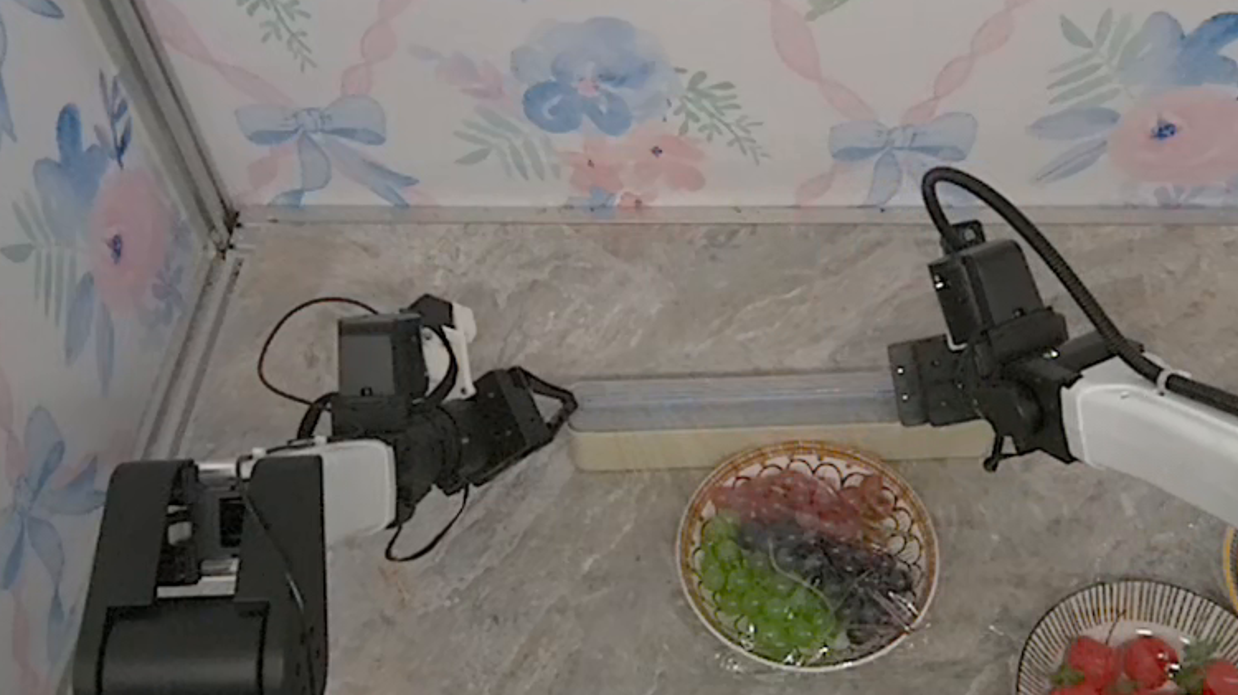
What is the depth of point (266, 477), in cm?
56.7
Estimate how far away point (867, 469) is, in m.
1.012
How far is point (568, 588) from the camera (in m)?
0.982
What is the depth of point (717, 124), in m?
1.196
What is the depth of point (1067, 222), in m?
1.239
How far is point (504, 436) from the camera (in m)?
0.926
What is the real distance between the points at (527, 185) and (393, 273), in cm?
15.9
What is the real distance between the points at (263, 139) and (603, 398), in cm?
46.2
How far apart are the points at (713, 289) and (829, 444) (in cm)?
24.0
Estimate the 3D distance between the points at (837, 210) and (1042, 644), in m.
0.521
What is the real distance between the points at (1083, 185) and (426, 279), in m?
0.660
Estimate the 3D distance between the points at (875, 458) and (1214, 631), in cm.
28.6
